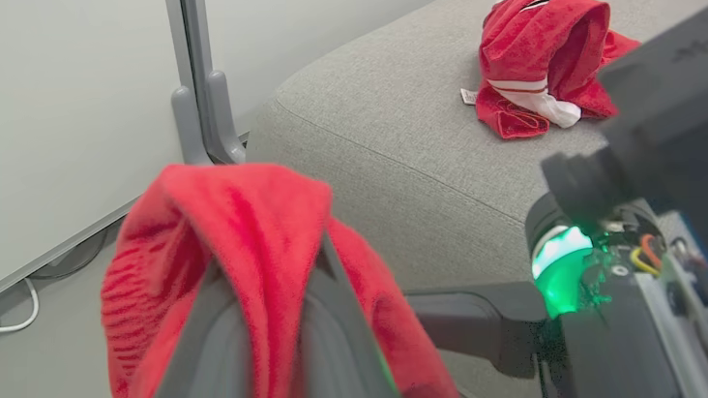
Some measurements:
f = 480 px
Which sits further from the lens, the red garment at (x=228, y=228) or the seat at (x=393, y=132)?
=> the seat
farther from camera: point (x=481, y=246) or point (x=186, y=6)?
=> point (x=186, y=6)
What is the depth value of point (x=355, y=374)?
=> approximately 0.065 meters
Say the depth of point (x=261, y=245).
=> approximately 0.078 meters
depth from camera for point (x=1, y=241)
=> approximately 0.618 meters
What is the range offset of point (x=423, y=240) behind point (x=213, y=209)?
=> approximately 0.381 meters
